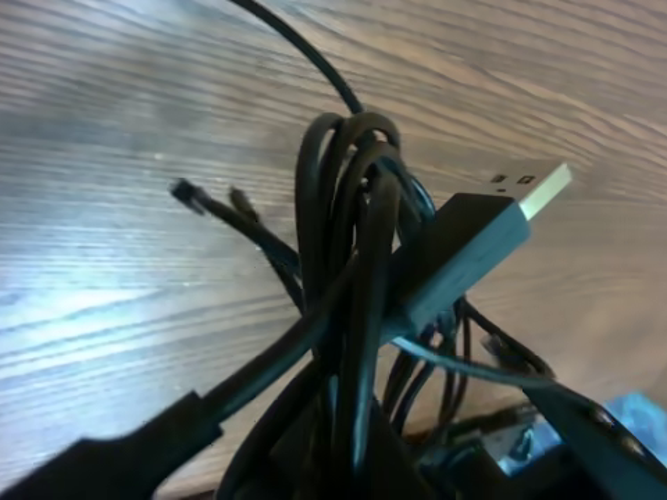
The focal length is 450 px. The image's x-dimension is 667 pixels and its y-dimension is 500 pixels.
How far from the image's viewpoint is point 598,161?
39.9 cm

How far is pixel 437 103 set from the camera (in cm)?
28.8

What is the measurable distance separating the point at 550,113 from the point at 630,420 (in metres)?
0.816

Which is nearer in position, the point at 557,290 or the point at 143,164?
the point at 143,164

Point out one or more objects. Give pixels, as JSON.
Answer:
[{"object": "USB plug", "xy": [477, 236]}]

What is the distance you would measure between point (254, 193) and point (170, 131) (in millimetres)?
58

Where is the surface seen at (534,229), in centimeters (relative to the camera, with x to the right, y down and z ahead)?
(18.2, -1.8, 40.4)

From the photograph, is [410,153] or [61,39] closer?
[61,39]

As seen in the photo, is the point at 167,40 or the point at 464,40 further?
the point at 464,40

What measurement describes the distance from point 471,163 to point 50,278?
275 mm

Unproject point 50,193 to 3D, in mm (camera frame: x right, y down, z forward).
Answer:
(-133, -27, 215)

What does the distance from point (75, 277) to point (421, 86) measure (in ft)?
0.738

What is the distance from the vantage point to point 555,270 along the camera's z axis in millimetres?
458

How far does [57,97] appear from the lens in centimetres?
19.7

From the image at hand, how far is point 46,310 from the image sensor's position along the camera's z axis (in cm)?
24.2

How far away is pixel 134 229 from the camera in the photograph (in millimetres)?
241

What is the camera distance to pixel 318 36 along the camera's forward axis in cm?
23.4

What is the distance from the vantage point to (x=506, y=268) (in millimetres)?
416
